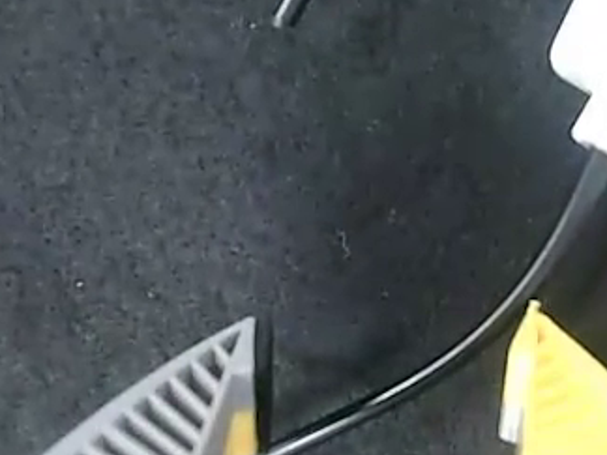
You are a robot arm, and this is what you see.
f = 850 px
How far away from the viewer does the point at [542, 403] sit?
0.108 m

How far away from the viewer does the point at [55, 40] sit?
0.143 m

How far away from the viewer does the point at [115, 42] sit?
0.141 m

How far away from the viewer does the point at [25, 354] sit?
0.147 m

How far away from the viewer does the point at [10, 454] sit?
0.149 m

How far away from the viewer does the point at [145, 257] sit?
0.144 m

